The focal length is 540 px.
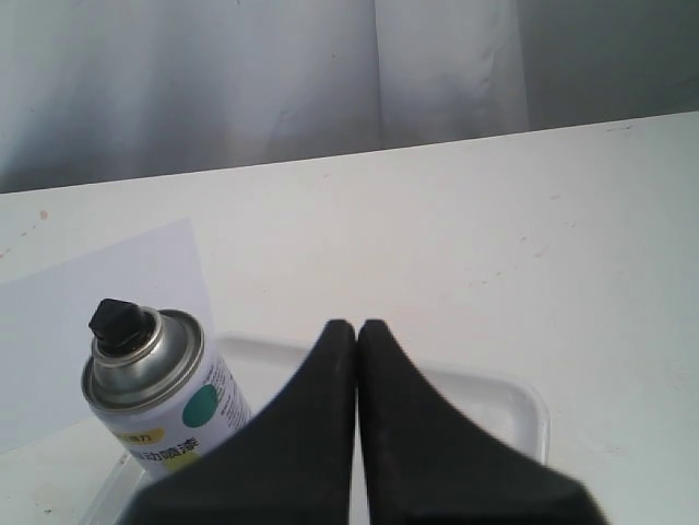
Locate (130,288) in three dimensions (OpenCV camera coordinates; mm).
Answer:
(-200, 44, 497)

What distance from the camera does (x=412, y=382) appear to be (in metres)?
0.09

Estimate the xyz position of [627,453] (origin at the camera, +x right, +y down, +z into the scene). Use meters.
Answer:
(0.163, 0.124, 0.316)

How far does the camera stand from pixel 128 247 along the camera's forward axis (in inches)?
21.43

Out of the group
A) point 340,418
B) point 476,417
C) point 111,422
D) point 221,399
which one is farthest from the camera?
point 476,417

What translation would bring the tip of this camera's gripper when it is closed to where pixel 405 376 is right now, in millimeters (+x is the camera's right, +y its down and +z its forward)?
(8, -11, -31)

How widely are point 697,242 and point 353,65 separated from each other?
1.398ft

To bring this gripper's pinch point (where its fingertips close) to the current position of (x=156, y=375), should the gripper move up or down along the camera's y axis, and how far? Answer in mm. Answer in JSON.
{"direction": "down", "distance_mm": 26}

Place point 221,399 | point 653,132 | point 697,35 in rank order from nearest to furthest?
1. point 221,399
2. point 653,132
3. point 697,35

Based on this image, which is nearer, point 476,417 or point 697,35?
point 476,417

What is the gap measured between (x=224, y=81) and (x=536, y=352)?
1.690 feet

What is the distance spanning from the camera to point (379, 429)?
7.3 centimetres

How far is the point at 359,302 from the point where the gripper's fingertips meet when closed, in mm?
319

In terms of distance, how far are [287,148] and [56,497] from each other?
1.629 feet

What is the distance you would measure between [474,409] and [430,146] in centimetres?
33.3

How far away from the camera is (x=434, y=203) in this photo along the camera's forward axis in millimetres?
524

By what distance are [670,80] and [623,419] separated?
1.801 feet

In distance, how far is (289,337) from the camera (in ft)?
1.38

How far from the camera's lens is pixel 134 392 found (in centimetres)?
23.4

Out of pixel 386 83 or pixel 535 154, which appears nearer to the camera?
pixel 535 154

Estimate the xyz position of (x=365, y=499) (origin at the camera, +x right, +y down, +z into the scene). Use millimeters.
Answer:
(10, 152, 319)

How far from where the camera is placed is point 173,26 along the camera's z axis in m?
0.66

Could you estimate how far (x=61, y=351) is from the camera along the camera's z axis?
0.45 metres

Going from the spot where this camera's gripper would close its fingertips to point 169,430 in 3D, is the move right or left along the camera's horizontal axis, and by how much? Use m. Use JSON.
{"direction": "left", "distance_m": 0.082}

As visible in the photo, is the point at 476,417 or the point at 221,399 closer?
the point at 221,399

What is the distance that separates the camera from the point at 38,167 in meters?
0.77

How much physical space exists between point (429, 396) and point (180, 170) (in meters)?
0.75
